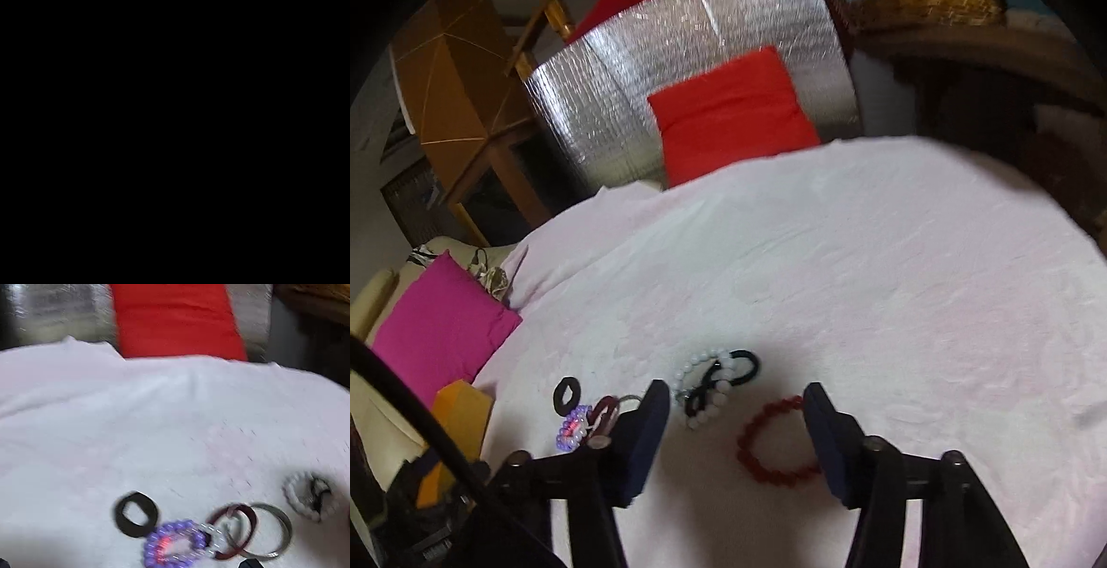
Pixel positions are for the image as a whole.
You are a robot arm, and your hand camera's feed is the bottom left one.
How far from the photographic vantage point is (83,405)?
0.43 metres

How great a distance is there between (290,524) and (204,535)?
84 millimetres

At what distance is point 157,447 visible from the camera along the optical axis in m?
0.32

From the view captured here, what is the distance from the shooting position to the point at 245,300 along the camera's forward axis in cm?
93.7

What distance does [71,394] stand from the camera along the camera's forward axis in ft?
1.53

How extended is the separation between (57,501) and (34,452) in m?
0.10

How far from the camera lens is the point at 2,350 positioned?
824mm

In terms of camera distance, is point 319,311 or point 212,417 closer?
point 212,417

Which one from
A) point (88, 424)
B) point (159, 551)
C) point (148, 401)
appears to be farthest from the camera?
point (148, 401)

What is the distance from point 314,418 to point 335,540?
26.3cm

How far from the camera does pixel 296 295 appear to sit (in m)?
0.81

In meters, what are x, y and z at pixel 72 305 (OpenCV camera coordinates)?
(-0.336, -0.449, 0.839)

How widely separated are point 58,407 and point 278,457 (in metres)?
0.36

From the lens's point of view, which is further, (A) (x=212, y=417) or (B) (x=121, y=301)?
(B) (x=121, y=301)

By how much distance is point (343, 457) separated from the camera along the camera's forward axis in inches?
12.84

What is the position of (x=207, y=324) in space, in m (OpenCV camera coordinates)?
(0.111, -0.322, 0.797)

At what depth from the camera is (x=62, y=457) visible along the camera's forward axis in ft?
0.97

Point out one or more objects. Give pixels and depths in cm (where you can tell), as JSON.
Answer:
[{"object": "black ring", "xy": [135, 514]}, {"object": "red cushion", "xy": [175, 316], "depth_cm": 78.3}, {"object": "dark red bangle", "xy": [233, 536]}, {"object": "purple bead bracelet", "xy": [175, 547]}, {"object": "pale pink textured cloth", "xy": [79, 430], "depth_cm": 35.7}, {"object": "white bead bracelet", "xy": [306, 495]}]
